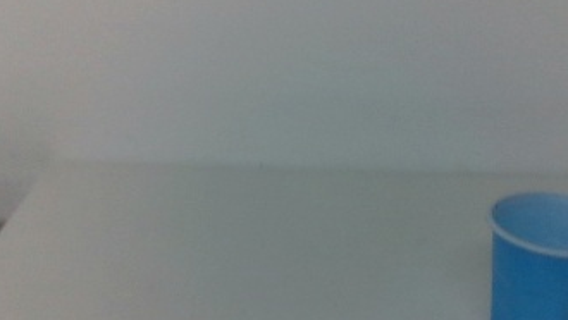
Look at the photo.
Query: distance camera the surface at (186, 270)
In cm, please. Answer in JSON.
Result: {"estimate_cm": 49.9}
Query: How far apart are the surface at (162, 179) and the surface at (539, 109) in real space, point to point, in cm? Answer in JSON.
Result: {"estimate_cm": 31.0}
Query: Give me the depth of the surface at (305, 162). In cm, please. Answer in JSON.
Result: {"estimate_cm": 65.5}
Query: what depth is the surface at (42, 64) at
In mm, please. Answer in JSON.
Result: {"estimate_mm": 629}
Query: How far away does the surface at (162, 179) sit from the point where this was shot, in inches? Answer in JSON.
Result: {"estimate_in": 24.9}
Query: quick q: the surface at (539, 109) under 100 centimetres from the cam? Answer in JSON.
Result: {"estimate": true}
